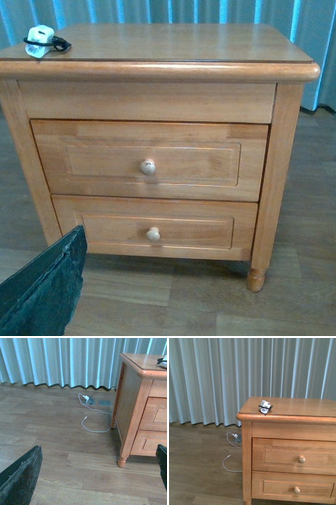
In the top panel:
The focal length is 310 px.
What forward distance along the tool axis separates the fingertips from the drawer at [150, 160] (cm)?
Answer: 36.7
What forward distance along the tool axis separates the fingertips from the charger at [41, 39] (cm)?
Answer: 36.5
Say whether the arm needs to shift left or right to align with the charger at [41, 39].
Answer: left
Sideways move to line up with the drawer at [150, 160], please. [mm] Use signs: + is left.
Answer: 65
